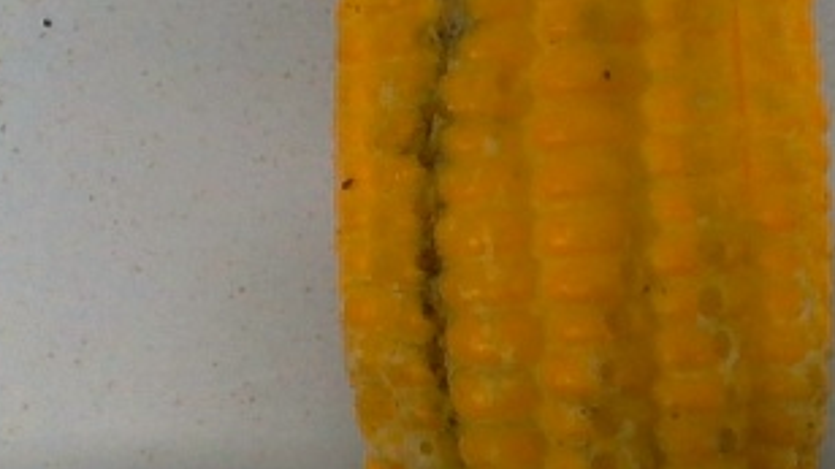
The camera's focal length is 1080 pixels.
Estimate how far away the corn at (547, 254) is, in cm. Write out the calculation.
Physical size ≈ 3.9 cm
Edges: (337, 254), (830, 254)
Size in the image = 830 - 337 = 493 px
Distance = focal length · physical size / size in the image = 1080 · 3.9 / 493 = 8.5 cm
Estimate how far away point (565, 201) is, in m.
0.079
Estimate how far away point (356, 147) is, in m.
0.084
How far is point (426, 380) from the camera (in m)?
0.082
